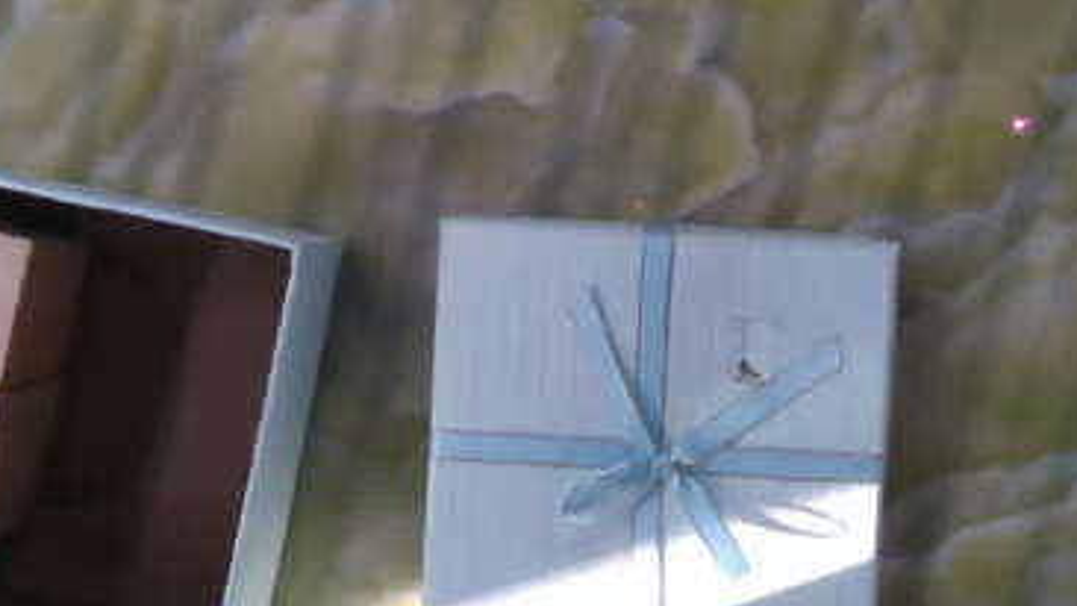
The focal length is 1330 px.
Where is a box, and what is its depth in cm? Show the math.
Location: (666, 357)
Opposite edges: (434, 442), (881, 470)
Span in the image = √((881 − 434)² + (470 − 442)²) = 448 px
Real span ≈ 13.9 cm
Distance = focal length × real span ÷ span in the image = 1330 × 13.9 ÷ 448 = 41.3 cm
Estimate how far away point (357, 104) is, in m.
0.438
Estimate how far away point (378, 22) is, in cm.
43.6
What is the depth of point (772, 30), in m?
0.436
